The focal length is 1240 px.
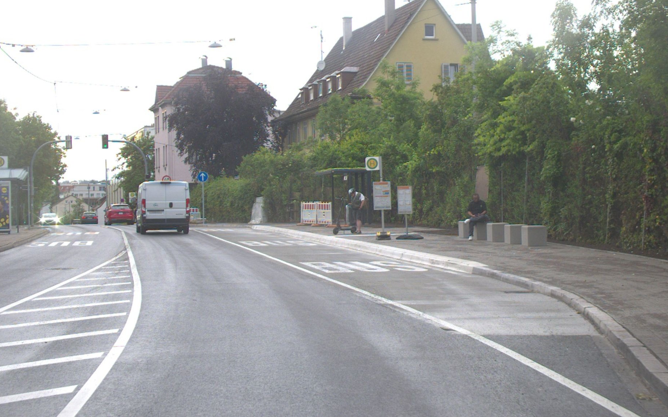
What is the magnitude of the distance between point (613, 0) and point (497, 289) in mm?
12092

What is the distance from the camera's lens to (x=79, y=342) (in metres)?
12.8

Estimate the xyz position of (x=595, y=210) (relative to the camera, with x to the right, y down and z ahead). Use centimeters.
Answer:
(659, 5, 3130)

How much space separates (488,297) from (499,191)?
22.6 metres

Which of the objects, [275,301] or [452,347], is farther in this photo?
[275,301]

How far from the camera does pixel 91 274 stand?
24209 mm

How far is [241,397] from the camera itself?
9.29 meters

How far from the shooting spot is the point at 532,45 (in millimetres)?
34477

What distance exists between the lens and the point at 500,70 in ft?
128

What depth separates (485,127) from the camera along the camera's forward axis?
140ft

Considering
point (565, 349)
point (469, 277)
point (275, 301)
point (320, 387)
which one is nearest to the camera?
point (320, 387)

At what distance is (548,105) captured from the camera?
33.7m

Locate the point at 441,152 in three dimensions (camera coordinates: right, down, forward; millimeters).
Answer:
(4446, -2285, 51334)

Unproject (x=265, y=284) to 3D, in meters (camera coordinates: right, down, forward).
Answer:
(-1.16, 1.29, 21.18)

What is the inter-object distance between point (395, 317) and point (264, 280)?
6.98 meters

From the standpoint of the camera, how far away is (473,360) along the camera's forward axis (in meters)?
11.3

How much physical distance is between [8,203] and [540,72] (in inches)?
987

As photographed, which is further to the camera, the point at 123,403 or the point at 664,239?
the point at 664,239

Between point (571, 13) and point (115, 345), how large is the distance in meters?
19.9

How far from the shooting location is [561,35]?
3157cm

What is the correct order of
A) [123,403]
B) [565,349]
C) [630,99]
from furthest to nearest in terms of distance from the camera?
[630,99]
[565,349]
[123,403]

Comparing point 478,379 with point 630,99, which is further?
point 630,99

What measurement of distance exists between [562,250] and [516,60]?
7.62m
